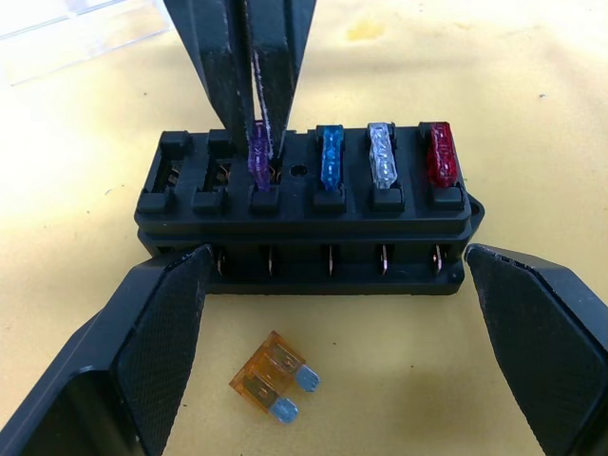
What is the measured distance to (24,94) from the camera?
0.614 ft

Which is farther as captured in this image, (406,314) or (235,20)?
(406,314)

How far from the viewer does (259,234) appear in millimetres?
100

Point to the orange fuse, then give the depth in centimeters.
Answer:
[273,379], 10.1 centimeters

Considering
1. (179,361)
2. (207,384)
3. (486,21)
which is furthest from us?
(486,21)

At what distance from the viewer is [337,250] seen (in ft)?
0.343

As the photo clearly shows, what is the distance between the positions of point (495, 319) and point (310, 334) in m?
0.050

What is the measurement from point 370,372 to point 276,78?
8.0cm

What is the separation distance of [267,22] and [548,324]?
3.18 inches

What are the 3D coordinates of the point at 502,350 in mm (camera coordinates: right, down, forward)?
(44, 28, 83)

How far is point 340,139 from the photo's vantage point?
0.103 metres

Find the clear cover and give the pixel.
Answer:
(76, 33)

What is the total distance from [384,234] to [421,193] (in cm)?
1.5

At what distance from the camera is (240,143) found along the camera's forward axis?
0.327 ft

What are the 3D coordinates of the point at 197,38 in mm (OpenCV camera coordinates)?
(-23, -40, 80)

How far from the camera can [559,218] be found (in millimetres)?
124

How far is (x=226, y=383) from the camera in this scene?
4.10 inches

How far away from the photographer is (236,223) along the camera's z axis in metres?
0.097

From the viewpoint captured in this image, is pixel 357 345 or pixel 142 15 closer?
pixel 357 345
